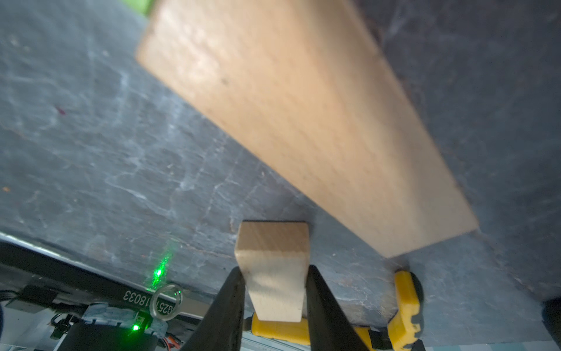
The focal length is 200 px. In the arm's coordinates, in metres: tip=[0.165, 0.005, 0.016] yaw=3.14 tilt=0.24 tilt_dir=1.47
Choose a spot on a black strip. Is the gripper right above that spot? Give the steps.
Black strip: at (133, 295)
Going straight down, the gripper lands at: (276, 282)
Error right in the picture ≈ -0.099 m
Error up in the picture ≈ -0.048 m
Picture right, in the arm's axes = (cos(yaw), sin(yaw)) = (cos(3.14), sin(3.14)) = (-1.000, 0.002)
Picture up, in the arm's axes = (-sin(yaw), cos(yaw)) = (-0.002, -1.000)
Move = error right × picture right + error up × picture up = -0.099 × (-1.000, 0.002) + (-0.048) × (-0.002, -1.000) = (0.099, 0.048) m
Target = tip + move = (0.165, 0.005) + (0.099, 0.048) = (0.264, 0.053) m
Length of the move = √(0.099² + 0.048²) = 0.110 m
Lined up (within 0.02 m)? 0.110 ≥ 0.02, so no
